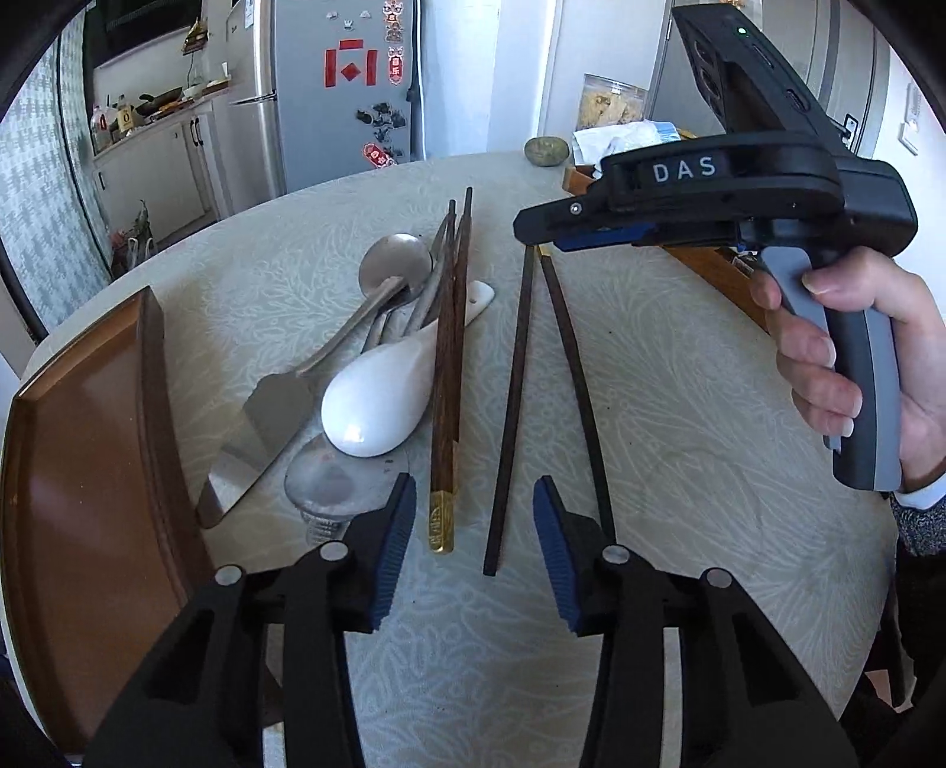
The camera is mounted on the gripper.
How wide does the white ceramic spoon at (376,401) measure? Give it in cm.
about 5.1 centimetres
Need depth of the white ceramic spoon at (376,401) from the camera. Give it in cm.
about 13.9 centimetres
